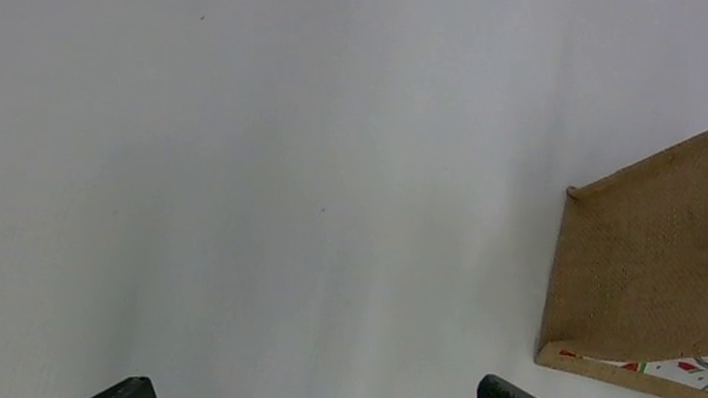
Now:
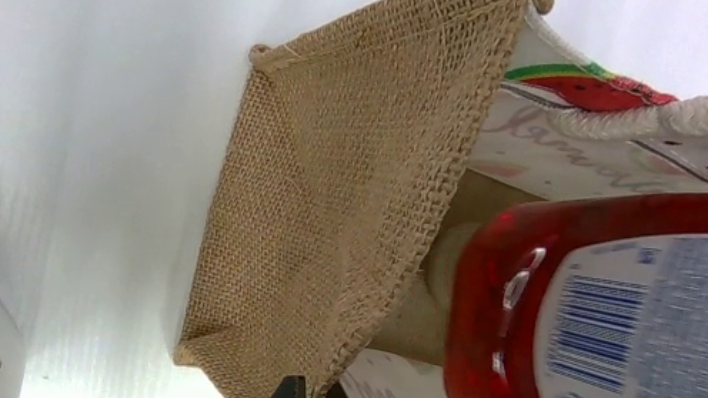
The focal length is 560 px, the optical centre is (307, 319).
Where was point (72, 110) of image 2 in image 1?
[476, 224]
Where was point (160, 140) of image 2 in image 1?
[517, 238]
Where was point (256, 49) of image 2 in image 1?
[570, 188]
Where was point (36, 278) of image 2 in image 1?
[458, 310]
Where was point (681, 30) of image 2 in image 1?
out of view
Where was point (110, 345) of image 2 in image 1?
[493, 352]
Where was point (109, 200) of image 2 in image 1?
[493, 269]
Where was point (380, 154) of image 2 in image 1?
[687, 206]
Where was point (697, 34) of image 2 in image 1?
out of view
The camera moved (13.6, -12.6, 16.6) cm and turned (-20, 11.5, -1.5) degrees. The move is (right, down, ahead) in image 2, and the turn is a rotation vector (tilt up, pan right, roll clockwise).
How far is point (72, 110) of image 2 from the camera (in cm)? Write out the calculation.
In image 1: (476, 224)
Lens distortion: small
Without the rotation = (476, 224) rotated by (20, -11.5, 1.5) degrees = (377, 13)
Shift in x = 377 − 72 = 305 px
Pixels from centre = 377 − 307 = 70 px
Depth = (focal length × move right − pixels from centre × move ahead) ÷ shift = (560 × 13.6 − 70 × 16.6) ÷ 305 = (7616 − 1162) ÷ 305 = 6454 ÷ 305 = 21.2 cm
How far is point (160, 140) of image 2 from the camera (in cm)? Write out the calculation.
In image 1: (517, 238)
Lens distortion: small
Without the rotation = (517, 238) rotated by (20, -11.5, 1.5) degrees = (417, 34)
Shift in x = 417 − 160 = 257 px
Pixels from centre = 417 − 307 = 110 px
Depth = (focal length × move right − pixels from centre × move ahead) ÷ shift = (560 × 13.6 − 110 × 16.6) ÷ 257 = (7616 − 1826) ÷ 257 = 5790 ÷ 257 = 22.5 cm
